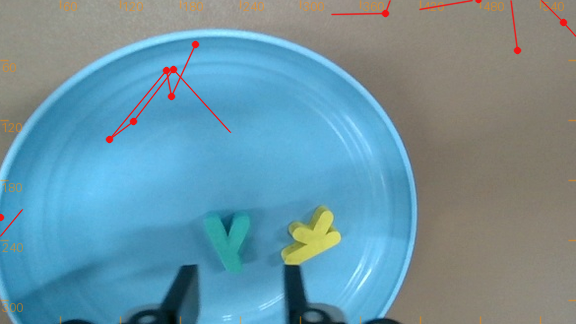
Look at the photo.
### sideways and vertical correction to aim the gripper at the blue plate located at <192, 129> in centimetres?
2.3 cm left, 6.7 cm up.

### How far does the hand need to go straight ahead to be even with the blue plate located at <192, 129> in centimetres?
Approx. 2.2 cm.

